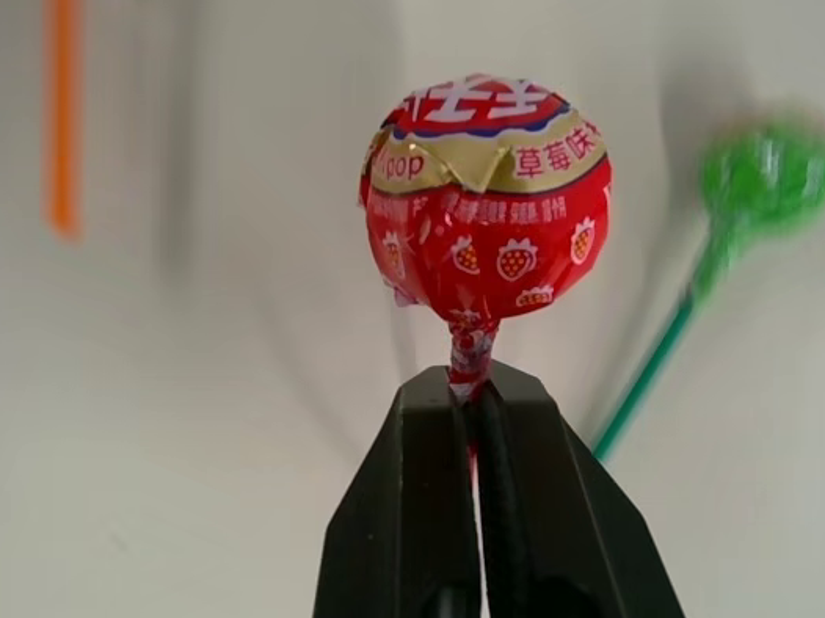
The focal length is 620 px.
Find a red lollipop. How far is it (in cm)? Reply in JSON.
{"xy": [487, 207], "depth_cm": 7.4}
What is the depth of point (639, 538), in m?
0.065
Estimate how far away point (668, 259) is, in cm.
14.8
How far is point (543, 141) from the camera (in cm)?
7.8
